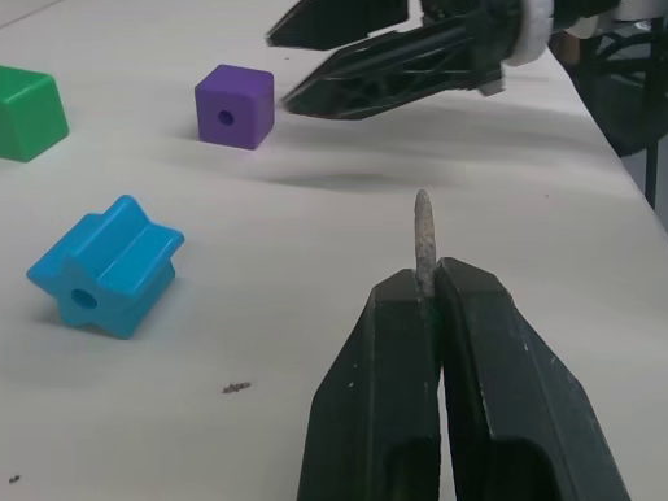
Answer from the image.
Q: Grasp planning: width of the purple cube at (234, 99)? Measure in inches.
A: 1.3 inches
Q: Kindly provide the distance between the purple cube at (234, 99) and the blue block at (107, 271). Measure in inches.
A: 4.2 inches
